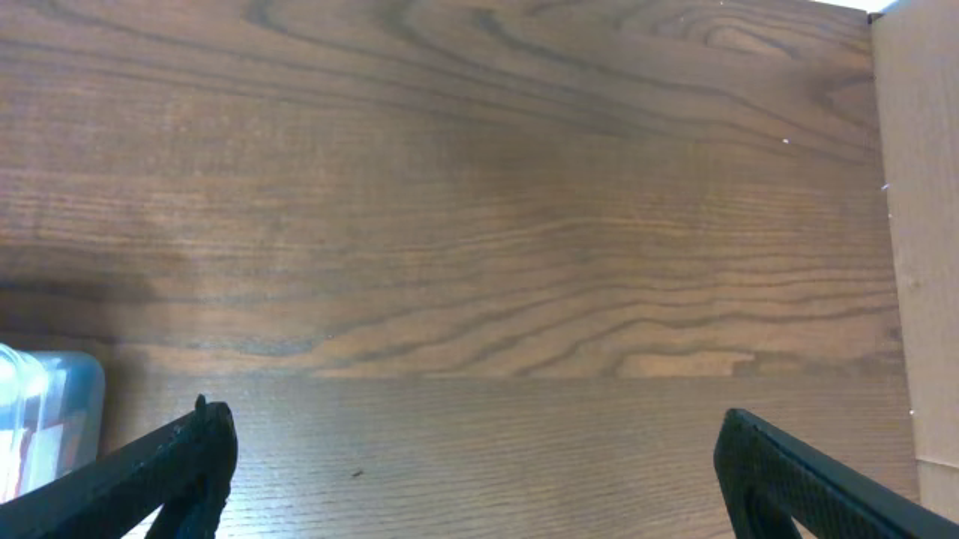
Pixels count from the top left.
<question>What's the depth of the container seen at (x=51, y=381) in this frame?
(A) 24 cm
(B) 141 cm
(C) 79 cm
(D) 44 cm</question>
<answer>A</answer>
<question>which way to nudge the arm for the container, left or right
(A) right
(B) left</question>
<answer>B</answer>
